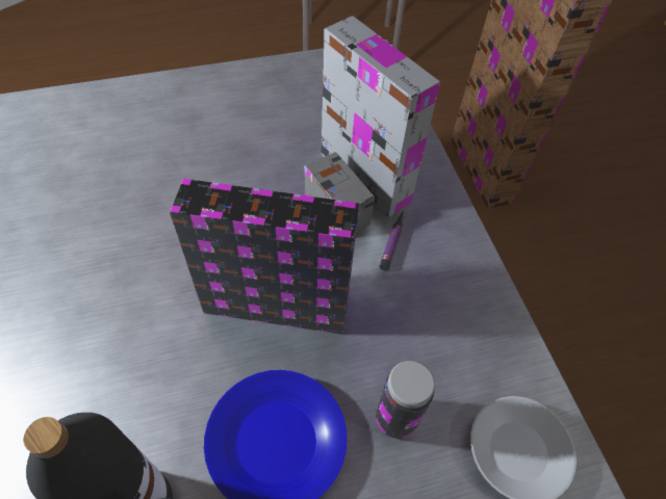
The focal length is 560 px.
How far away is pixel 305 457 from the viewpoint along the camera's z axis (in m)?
0.754

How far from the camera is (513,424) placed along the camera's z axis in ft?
2.591

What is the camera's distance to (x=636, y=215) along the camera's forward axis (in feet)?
6.984

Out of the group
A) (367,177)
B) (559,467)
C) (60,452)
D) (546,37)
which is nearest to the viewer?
(60,452)

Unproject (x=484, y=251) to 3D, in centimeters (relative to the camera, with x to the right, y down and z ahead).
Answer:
(25.8, 0.3, 95.8)

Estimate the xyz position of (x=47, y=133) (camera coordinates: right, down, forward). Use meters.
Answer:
(-0.546, -0.222, 1.075)

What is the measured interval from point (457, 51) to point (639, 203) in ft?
3.527

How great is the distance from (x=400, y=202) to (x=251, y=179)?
275mm

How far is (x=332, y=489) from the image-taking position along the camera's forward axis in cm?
73.8

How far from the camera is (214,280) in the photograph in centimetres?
78.0

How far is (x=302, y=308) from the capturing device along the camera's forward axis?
0.810 metres

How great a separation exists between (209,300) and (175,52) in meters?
2.061

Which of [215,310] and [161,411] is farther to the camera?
[215,310]

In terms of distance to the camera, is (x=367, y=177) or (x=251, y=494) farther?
(x=367, y=177)

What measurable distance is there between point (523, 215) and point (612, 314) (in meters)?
0.467

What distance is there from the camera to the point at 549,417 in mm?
782

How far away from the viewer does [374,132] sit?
88.5 centimetres

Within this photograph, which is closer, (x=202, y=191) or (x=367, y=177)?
(x=202, y=191)

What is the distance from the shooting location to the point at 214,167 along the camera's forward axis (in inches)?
41.00

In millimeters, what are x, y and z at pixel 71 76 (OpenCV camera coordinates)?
(-1142, -756, 2452)

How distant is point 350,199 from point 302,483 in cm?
43.3

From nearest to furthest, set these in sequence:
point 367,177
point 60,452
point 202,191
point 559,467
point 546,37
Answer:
point 60,452 < point 202,191 < point 559,467 < point 367,177 < point 546,37

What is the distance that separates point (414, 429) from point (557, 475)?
0.641 feet
